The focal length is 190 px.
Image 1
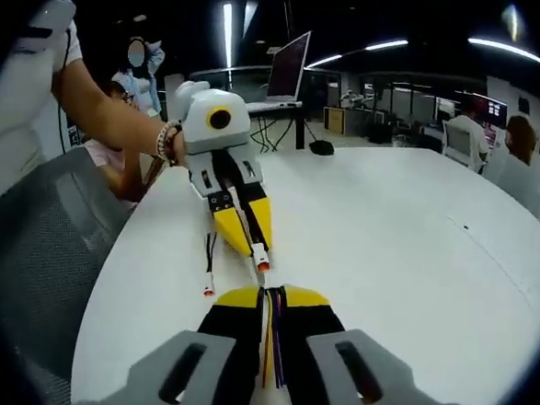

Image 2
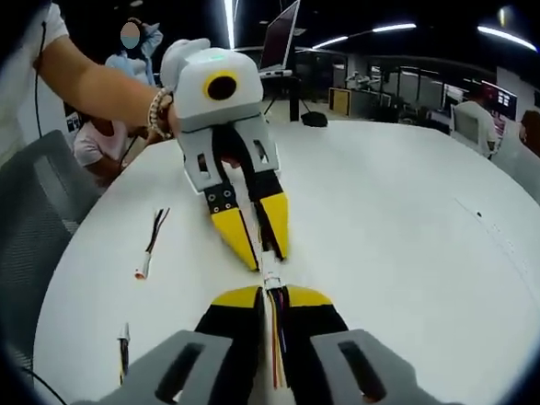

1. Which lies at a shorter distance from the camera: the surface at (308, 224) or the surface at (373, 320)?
Looks like the surface at (373, 320).
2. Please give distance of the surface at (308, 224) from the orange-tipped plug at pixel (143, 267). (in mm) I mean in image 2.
approx 160 millimetres
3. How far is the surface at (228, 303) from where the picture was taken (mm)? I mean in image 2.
Approximately 86 millimetres.
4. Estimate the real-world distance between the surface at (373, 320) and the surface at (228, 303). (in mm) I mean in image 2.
Estimated: 95 millimetres.
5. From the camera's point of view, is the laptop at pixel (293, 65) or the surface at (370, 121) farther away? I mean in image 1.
The surface at (370, 121), it's more distant.
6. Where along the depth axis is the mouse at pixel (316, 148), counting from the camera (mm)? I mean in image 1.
It's roughly 560 millimetres from the lens.
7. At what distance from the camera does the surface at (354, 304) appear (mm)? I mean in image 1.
Approximately 153 millimetres.
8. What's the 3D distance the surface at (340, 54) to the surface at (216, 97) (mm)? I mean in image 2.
Close to 6138 millimetres.
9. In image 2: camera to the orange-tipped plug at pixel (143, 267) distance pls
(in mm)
About 140 millimetres from the camera.
